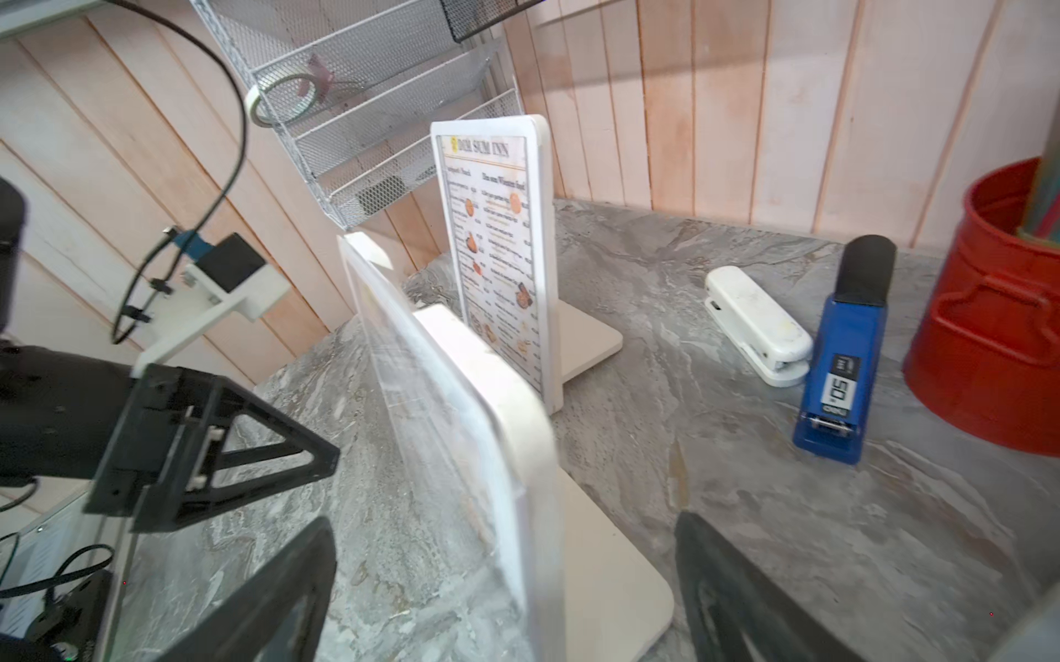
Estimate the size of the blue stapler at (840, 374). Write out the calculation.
Actual size ≈ 15.2 cm
Edges: (825, 457), (867, 235)
Apparent size = √((867 - 825)² + (457 - 235)²) = 226 px
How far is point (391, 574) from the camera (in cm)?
28.0
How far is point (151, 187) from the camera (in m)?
0.47
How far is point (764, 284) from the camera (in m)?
0.35
